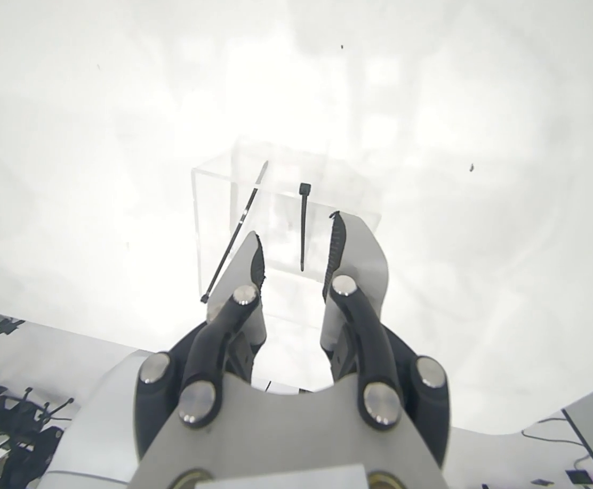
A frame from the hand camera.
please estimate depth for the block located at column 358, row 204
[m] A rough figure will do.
It's 0.15 m away.
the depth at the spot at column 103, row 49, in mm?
Roughly 126 mm from the viewpoint.
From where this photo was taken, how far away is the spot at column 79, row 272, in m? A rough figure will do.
It's about 0.25 m away.
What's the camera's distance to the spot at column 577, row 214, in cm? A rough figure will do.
13 cm from the camera.
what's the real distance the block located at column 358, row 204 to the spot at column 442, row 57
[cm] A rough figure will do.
That's roughly 8 cm.
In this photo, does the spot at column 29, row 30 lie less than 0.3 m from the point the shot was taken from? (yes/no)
Yes
